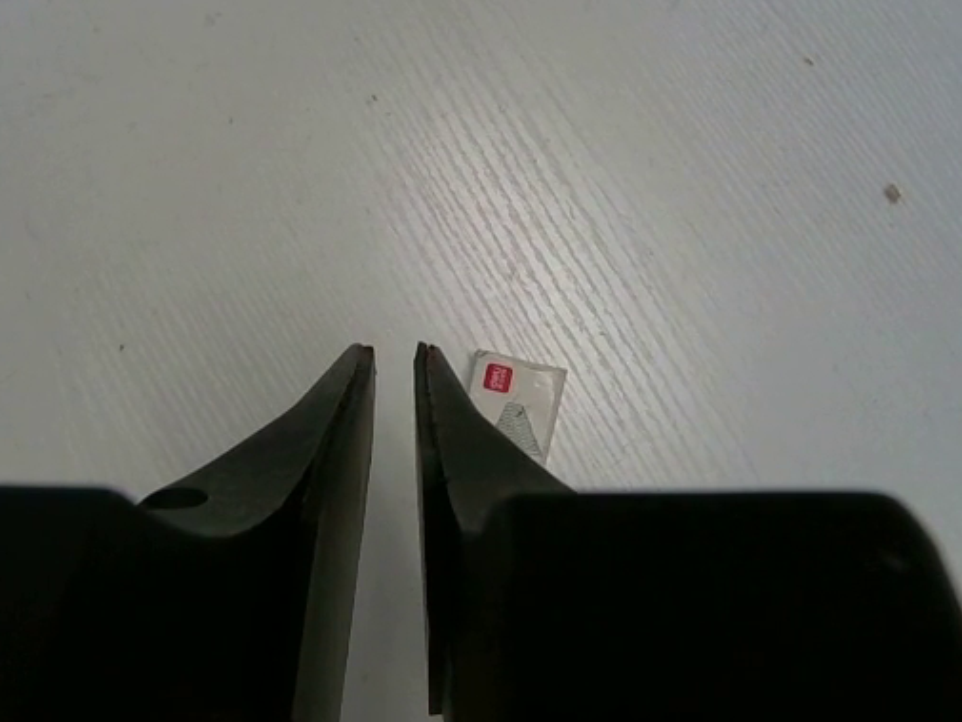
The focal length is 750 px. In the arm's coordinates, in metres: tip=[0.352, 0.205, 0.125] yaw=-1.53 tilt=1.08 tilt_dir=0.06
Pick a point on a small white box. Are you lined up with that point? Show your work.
Small white box: pixel (515, 393)
Spot straight below the gripper: (417, 389)
Offset right in the picture ≈ 0.032 m
Offset up in the picture ≈ -0.002 m
Picture right, in the arm's axes = (cos(yaw), sin(yaw)) = (cos(-1.53), sin(-1.53)) = (0.041, -0.999)
Picture up, in the arm's axes = (-sin(yaw), cos(yaw)) = (0.999, 0.041)
Move = offset right * picture right + offset up * picture up = 0.032 * (0.041, -0.999) + (-0.002) * (0.999, 0.041) = (-0.001, -0.032) m
Target = tip + move = (0.352, 0.205) + (-0.001, -0.032) = (0.351, 0.173) m
Distance to move = sqrt((-0.001)^2 + (-0.032)^2) = 0.032 m
Lined up (within 0.02 m)? 0.032 >= 0.02, so no
